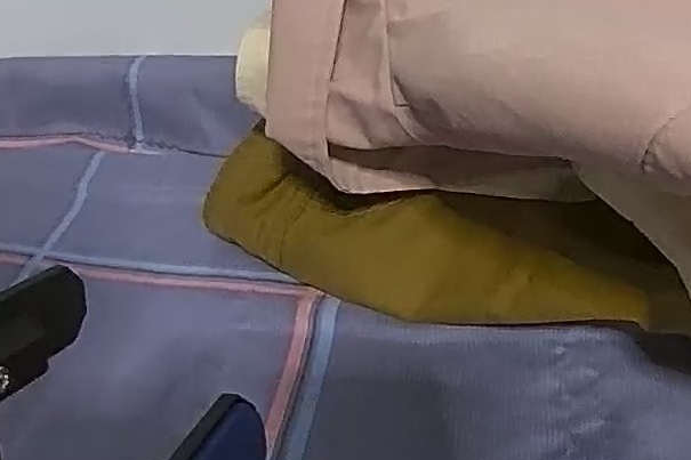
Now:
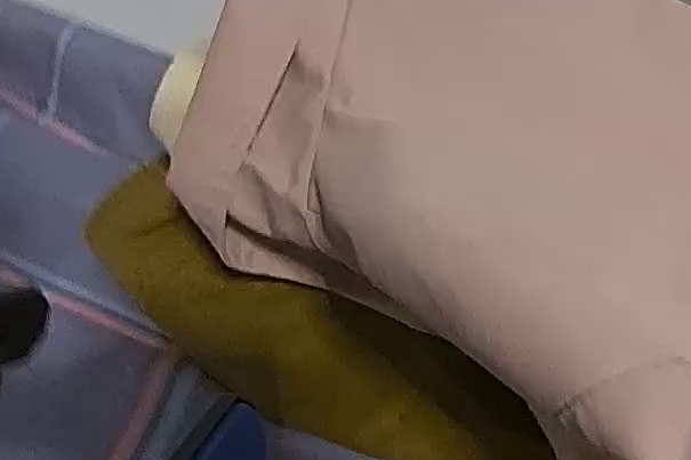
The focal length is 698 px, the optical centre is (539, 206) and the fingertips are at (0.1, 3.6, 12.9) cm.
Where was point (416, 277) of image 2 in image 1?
[498, 104]
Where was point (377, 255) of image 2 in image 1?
[462, 103]
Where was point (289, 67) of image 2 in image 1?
[346, 4]
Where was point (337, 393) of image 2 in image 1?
[466, 275]
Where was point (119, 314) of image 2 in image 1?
[251, 277]
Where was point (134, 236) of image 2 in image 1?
[249, 202]
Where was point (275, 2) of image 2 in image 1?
out of view
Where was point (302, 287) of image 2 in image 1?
[411, 194]
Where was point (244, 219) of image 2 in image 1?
[344, 141]
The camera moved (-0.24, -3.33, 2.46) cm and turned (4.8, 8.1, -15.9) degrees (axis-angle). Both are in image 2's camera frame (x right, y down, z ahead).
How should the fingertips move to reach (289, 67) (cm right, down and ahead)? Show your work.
Match in image 1: (346, 4)
Lens distortion: too large to triangulate
Depth by eye ≈ 23.1 cm
Right of the camera ≈ -8.8 cm
Down from the camera ≈ -4.9 cm
Offset = (right, down, depth) - fingertips = (-8.8, -4.9, 23.1) - (0.1, 3.6, 12.9) = (-8.9, -8.5, 10.2) cm
Would closing now pinch that exact spot? no
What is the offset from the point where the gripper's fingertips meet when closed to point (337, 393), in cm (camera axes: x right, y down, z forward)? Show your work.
Match in image 1: (466, 275)
Lens distortion: too large to triangulate
Depth by eye ≈ 24.7 cm
Right of the camera ≈ -7.6 cm
Down from the camera ≈ 7.0 cm
Offset = (right, down, depth) - fingertips = (-7.6, 7.0, 24.7) - (0.1, 3.6, 12.9) = (-7.7, 3.4, 11.8) cm
Would closing now pinch that exact spot? no
